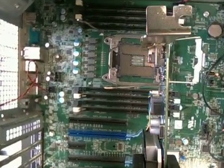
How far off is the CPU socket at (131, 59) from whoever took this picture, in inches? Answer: 13.4 in
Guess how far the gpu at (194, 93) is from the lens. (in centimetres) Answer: 32.6 cm
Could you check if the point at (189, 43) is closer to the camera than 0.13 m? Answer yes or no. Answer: no
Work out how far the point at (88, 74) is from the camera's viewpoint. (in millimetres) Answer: 347 mm
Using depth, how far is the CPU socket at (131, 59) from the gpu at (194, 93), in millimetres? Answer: 108 mm
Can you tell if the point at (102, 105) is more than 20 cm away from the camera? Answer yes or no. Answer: yes
